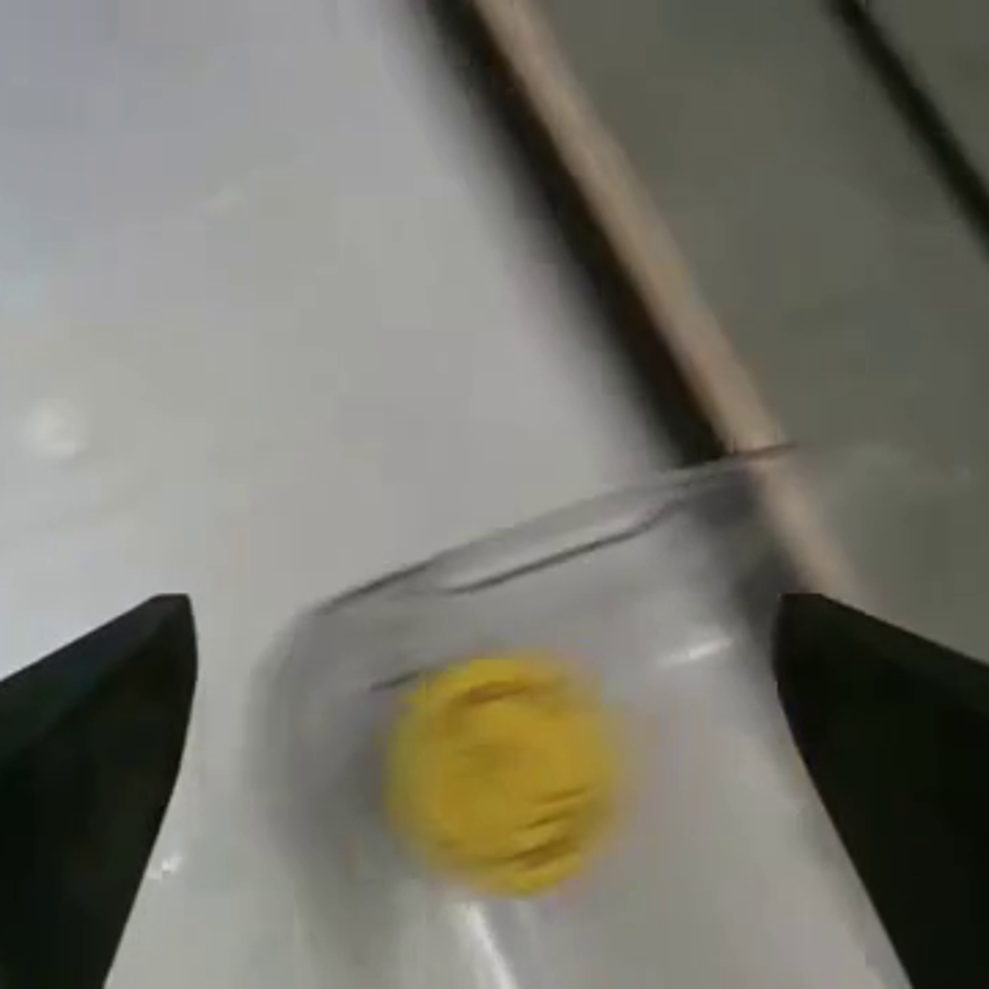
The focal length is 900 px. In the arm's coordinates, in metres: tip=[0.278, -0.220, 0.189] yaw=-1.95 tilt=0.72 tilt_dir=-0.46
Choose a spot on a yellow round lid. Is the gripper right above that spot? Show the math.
Yellow round lid: pixel (501, 751)
Spot straight below the gripper: (436, 726)
Gap right in the picture ≈ 0.014 m
Gap up in the picture ≈ -0.006 m
Picture right, in the arm's axes = (cos(yaw), sin(yaw)) = (cos(-1.95), sin(-1.95)) = (-0.370, -0.929)
Picture up, in the arm's axes = (-sin(yaw), cos(yaw)) = (0.929, -0.370)
Move = gap right × picture right + gap up × picture up = 0.014 × (-0.370, -0.929) + (-0.006) × (0.929, -0.370) = (-0.011, -0.011) m
Target = tip + move = (0.278, -0.220) + (-0.011, -0.011) = (0.267, -0.231) m
Length of the move = √((-0.011)² + (-0.011)²) = 0.016 m
Lined up (within 0.02 m)? 0.016 < 0.02, so yes
